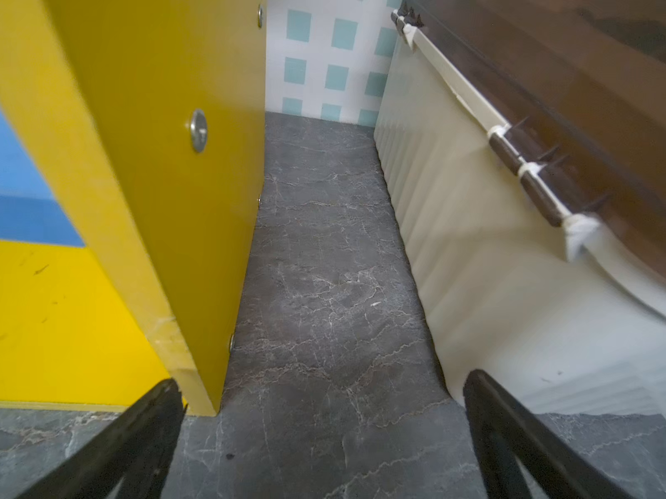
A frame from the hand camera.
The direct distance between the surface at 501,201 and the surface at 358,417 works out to 13.3 cm.
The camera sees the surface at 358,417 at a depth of 16.8 cm.
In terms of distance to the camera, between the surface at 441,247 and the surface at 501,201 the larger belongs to the surface at 441,247.
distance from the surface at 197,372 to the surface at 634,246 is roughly 14.3 cm
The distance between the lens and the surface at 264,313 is 19.6 cm.
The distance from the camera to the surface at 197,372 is 10.4 cm.
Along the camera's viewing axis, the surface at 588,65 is 10.2 cm out.
